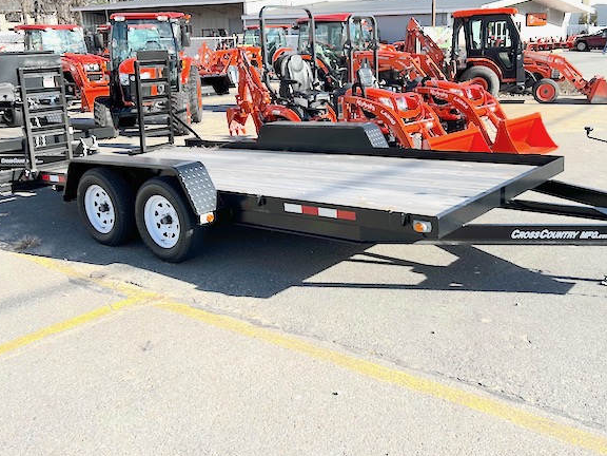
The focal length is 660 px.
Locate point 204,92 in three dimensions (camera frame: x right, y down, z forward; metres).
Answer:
(-3.09, -4.26, 20.86)

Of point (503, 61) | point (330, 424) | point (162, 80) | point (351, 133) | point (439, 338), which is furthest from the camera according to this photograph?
point (503, 61)

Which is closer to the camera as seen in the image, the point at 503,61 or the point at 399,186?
the point at 399,186

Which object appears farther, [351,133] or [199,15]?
[199,15]

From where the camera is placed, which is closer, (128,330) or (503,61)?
(128,330)

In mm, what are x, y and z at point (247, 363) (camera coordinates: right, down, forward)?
(-326, 790, 3953)

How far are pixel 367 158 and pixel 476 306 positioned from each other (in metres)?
2.42

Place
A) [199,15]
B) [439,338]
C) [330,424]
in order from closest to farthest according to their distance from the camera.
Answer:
[330,424], [439,338], [199,15]

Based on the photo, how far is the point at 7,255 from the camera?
6.15 meters

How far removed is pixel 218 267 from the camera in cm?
553

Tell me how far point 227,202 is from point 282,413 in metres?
2.21

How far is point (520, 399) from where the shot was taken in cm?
340

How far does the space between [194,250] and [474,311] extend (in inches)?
91.0

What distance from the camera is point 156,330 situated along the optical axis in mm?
4455

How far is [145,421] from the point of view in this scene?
3.44 meters

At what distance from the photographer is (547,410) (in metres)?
3.30

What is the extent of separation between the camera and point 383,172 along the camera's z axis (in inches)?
228

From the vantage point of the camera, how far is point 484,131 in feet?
30.1

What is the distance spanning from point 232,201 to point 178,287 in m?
0.78

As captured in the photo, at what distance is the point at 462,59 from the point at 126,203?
1299 cm

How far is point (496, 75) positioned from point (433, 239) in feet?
44.3

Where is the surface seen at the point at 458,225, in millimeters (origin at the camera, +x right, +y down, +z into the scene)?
(1014, -16, 4268)

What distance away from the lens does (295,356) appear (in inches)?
158
